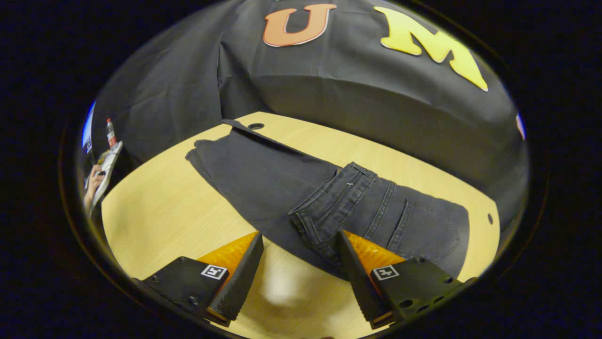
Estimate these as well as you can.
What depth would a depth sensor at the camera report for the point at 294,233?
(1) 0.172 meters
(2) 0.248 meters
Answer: 1
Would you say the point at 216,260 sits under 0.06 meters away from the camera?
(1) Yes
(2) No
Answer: 2
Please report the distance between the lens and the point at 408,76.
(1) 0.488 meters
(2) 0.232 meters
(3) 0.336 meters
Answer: 2
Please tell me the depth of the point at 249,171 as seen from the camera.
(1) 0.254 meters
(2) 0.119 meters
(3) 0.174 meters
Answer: 1
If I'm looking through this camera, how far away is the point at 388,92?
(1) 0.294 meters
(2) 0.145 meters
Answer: 1
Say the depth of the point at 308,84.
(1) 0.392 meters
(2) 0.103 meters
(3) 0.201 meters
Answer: 1
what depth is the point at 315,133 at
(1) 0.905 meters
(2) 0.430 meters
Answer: 2
